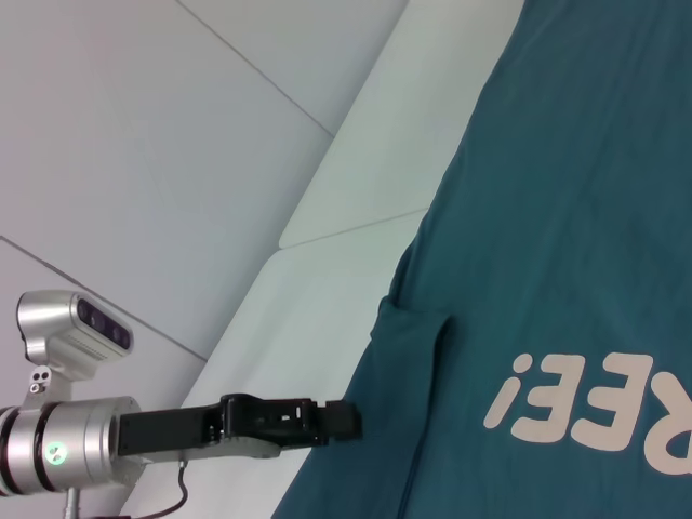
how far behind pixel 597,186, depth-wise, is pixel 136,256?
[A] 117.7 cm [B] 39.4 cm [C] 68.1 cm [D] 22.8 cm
[B]
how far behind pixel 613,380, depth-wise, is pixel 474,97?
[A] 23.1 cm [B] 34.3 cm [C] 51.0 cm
[B]
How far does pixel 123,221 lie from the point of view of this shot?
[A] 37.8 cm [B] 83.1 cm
[B]
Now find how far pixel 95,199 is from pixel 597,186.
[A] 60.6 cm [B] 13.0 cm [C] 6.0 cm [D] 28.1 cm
[A]
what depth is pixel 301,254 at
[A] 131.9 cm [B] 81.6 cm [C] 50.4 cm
[B]
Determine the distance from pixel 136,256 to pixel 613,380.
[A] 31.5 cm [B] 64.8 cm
[B]
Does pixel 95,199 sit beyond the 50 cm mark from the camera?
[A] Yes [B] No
[A]
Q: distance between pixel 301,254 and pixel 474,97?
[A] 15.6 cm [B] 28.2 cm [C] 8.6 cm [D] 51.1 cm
[B]
